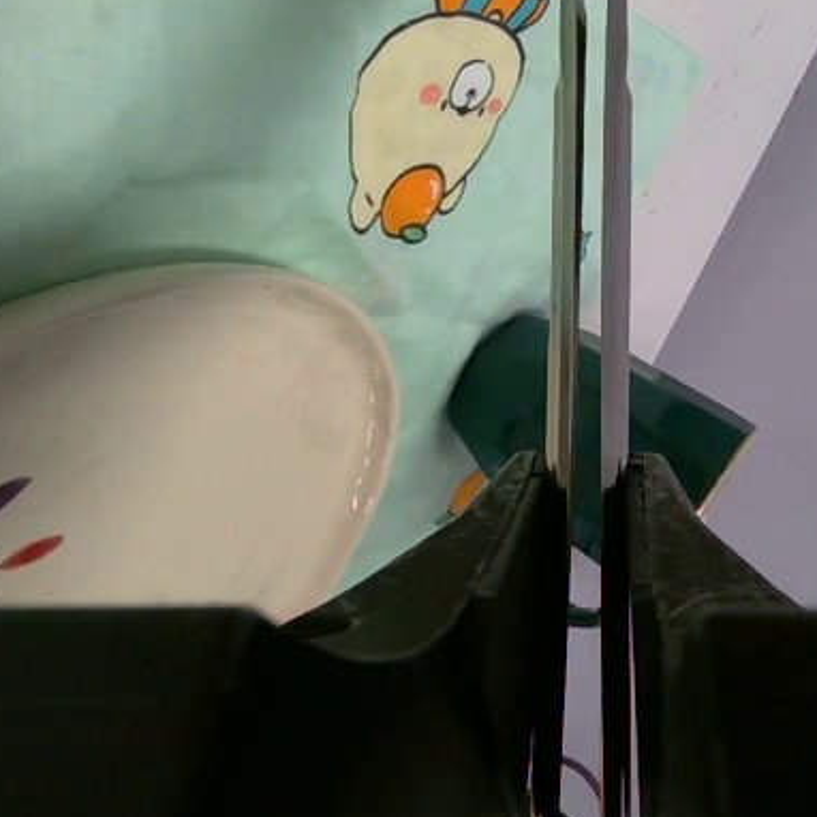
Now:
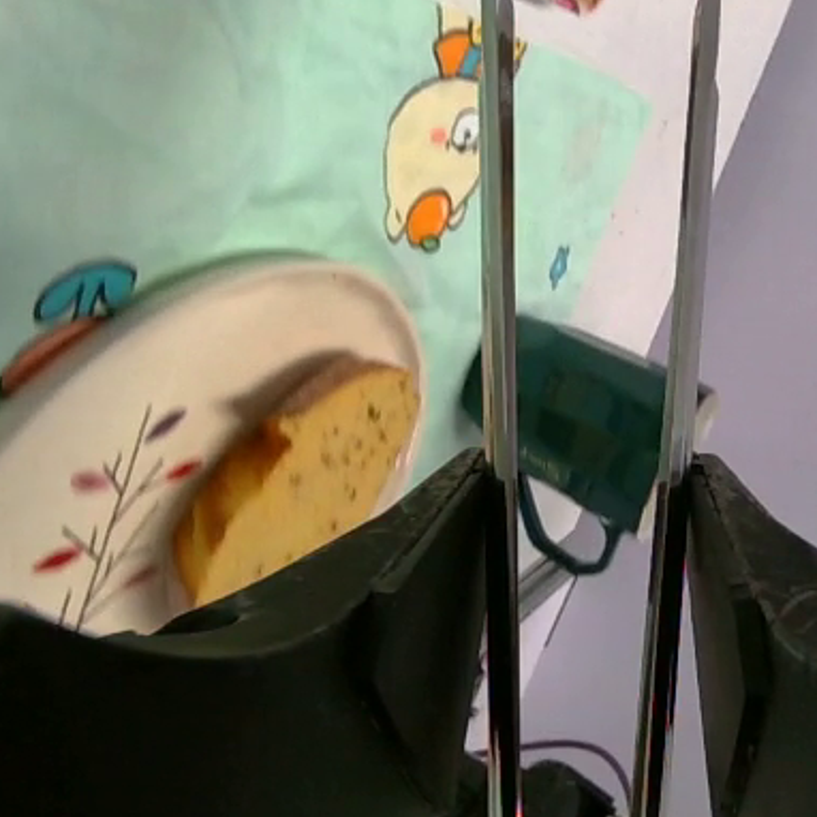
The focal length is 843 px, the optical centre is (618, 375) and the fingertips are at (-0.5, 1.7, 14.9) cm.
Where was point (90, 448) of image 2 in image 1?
out of view
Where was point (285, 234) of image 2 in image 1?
[191, 227]
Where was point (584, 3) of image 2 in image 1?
out of view
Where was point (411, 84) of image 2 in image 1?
[395, 21]
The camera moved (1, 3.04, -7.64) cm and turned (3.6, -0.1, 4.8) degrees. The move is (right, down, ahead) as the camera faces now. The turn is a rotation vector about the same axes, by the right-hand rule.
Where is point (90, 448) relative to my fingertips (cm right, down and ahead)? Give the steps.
Same point in image 1: out of view, so can't triangulate
Estimated depth ≈ 21.4 cm
Right of the camera ≈ -13.6 cm
Down from the camera ≈ 1.9 cm
Offset = (right, down, depth) - fingertips = (-13.6, 1.9, 21.4) - (-0.5, 1.7, 14.9) = (-13.1, 0.2, 6.5) cm
Between the fingers? no
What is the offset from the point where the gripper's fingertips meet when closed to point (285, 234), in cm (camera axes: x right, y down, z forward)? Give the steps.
Same point in image 1: (191, 227)
Lens distortion: small
With the camera's turn undone = (191, 227) rotated by (-3.6, 0.1, -4.8) degrees = (188, 317)
Parallax in x = 188 - 285 = -97 px
Pixels from centre = 188 - 618 = -430 px
Depth = (focal length × move right - pixels from centre × move ahead) / parallax = (843 × 1 - (-430) × (-7.64)) / (-97) = (843 - 3285.2) / (-97) = -2442.2 / (-97) = 25.2 cm
Right of the camera = (x - centre x) × depth / focal length = (285 - 618) × 25.2 / 843 = -10.0 cm
Down from the camera = (y - centre y) × depth / focal length = (234 - 375) × 25.2 / 843 = -4.2 cm
Offset = (right, down, depth) - fingertips = (-10.0, -4.2, 25.2) - (-0.5, 1.7, 14.9) = (-9.5, -5.9, 10.3) cm
Between the fingers? no
